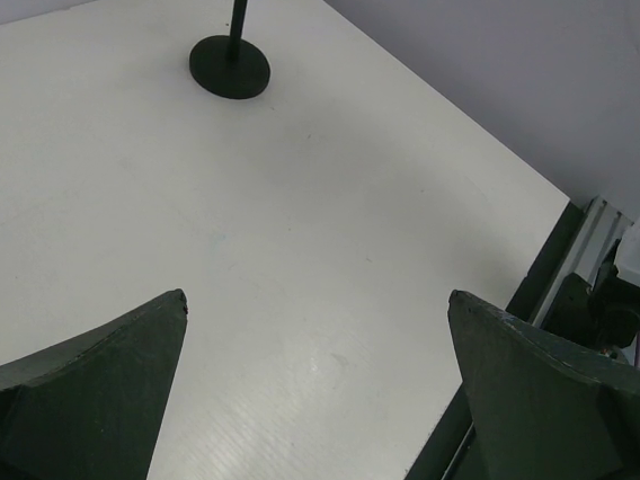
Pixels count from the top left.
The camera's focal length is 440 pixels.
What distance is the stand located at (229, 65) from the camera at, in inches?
24 in.
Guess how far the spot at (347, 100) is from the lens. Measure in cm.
68 cm.
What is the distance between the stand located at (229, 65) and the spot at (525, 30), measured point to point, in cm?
46 cm.
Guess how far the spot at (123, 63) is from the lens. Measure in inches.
23 in.
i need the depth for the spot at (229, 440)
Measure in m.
0.38 m.
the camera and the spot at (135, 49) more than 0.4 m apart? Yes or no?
Yes.
